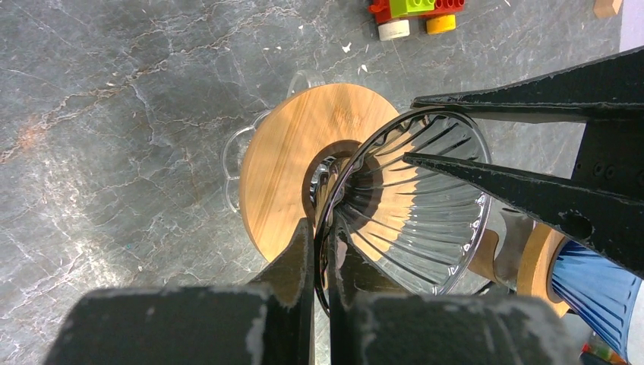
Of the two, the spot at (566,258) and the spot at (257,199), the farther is the spot at (566,258).
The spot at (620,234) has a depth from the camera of 93 millimeters.
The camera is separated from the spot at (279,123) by 166 millimeters.
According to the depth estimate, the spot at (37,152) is 190 millimeters from the camera.
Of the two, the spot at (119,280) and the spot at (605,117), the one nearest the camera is the spot at (605,117).
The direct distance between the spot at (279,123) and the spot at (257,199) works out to 40 millimeters.
